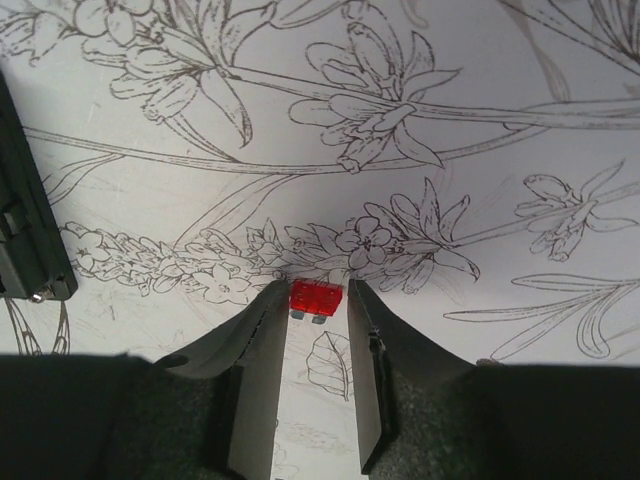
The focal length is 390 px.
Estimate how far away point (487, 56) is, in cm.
10.4
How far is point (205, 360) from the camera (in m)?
0.07
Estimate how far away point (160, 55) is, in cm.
10.4
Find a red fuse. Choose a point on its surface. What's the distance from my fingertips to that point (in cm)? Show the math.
Where the fingertips would meet: pixel (308, 290), depth: about 14.9 cm
Red fuse: pixel (314, 297), depth: about 14.9 cm
Ahead = object depth - fingertip depth = 14.9 - 14.9 = 0.0 cm
Right of the fingertips: about 0.2 cm
Down from the fingertips: about 0.3 cm
Straight-line distance = sqrt(ahead^2 + right^2 + down^2) = sqrt(0.0^2 + 0.2^2 + 0.3^2) = 0.4 cm
